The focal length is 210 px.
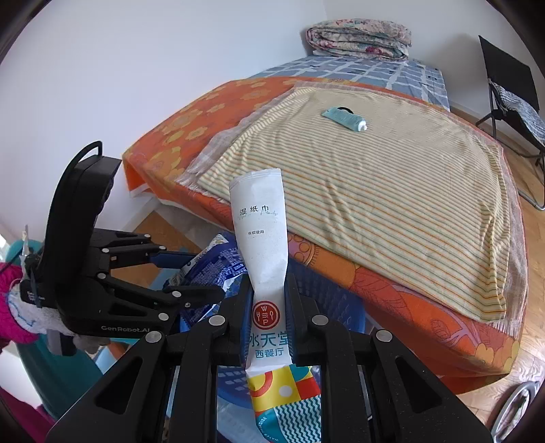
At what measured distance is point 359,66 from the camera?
31.17 inches

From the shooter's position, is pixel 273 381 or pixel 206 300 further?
pixel 206 300

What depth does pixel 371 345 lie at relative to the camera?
0.210 feet

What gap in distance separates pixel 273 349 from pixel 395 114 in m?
0.50

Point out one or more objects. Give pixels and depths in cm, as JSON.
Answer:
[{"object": "white wet-wipe packet", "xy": [262, 239], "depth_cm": 11.6}]

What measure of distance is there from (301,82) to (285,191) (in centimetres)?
48.2

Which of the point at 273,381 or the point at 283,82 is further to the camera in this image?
the point at 283,82

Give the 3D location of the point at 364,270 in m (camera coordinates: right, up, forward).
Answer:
(0.104, -0.047, 0.206)

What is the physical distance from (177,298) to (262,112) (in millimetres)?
472

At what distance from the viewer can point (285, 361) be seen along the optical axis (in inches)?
3.63

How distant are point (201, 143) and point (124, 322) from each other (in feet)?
1.48

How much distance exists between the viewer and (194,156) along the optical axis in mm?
426

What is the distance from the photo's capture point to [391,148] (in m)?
0.29

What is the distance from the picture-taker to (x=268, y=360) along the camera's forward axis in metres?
0.09

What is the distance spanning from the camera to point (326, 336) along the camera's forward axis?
2.67 inches

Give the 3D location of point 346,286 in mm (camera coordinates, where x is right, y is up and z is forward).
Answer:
(83, -63, 205)

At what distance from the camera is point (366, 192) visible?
0.25 m

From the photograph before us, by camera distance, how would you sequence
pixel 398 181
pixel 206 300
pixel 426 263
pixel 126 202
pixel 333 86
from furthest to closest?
pixel 126 202 → pixel 333 86 → pixel 398 181 → pixel 426 263 → pixel 206 300
